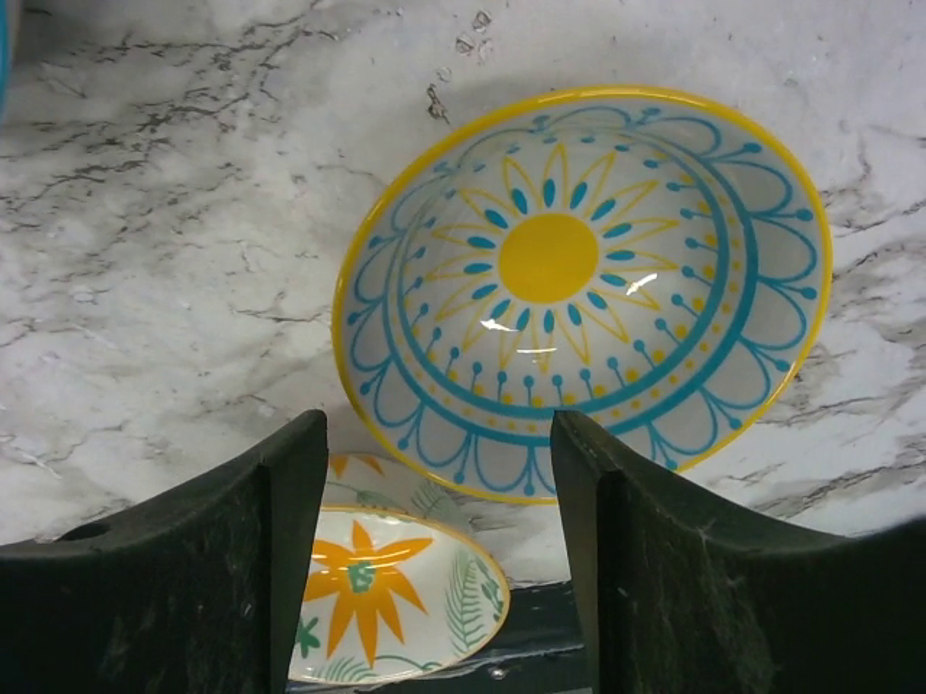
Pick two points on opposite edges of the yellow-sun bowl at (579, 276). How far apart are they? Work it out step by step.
Real span ≈ 12.6 cm
Edge pixels: (334, 352), (826, 228)
Apparent span = √((826 − 334)² + (352 − 228)²) = 507 px
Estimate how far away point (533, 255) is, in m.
0.179
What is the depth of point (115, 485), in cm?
24.2
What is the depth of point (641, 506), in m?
0.084
